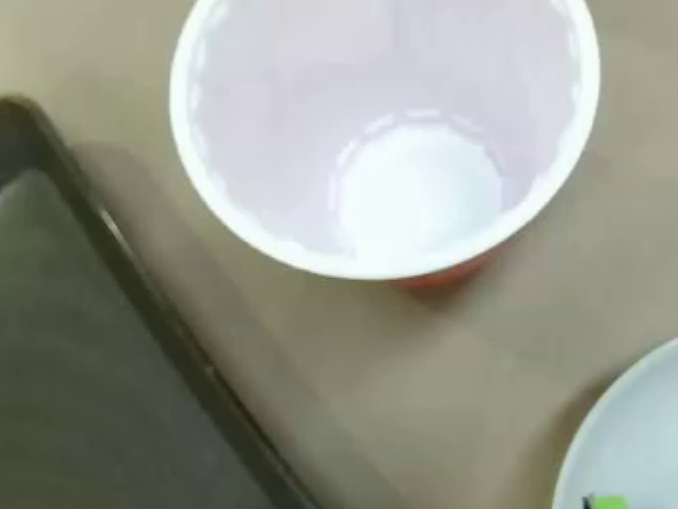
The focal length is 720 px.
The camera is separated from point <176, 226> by 11 inches.
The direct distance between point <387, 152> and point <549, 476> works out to 5 inches.
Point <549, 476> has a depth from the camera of 9 inches.
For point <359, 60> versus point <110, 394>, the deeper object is point <110, 394>.
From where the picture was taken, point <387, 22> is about 8 inches away.
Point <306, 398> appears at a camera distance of 10 inches.
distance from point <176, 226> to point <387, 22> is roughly 4 inches
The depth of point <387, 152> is 10 inches.
